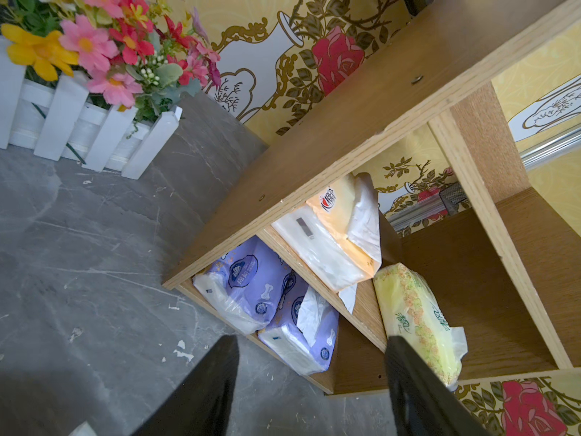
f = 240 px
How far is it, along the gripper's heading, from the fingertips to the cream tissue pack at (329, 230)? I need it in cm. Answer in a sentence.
For the fingertips to be even with the cream tissue pack at (329, 230), the arm must advance 11.5 cm.
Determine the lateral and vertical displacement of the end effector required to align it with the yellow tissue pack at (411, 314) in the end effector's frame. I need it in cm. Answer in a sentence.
The gripper should go 11.7 cm to the right and 13.3 cm down.
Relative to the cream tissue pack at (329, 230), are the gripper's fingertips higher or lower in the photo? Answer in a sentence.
In the photo, the gripper's fingertips appear lower than the cream tissue pack at (329, 230).
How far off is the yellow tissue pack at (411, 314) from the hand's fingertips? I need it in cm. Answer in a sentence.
The distance from the fingertips to the yellow tissue pack at (411, 314) is 22.3 cm.
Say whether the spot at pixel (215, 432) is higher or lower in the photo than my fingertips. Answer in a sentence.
In the photo, the spot at pixel (215, 432) appears lower than the fingertips.
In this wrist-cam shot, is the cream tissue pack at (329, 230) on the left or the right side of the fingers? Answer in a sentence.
With the gripper as reference, the cream tissue pack at (329, 230) sits to the right.
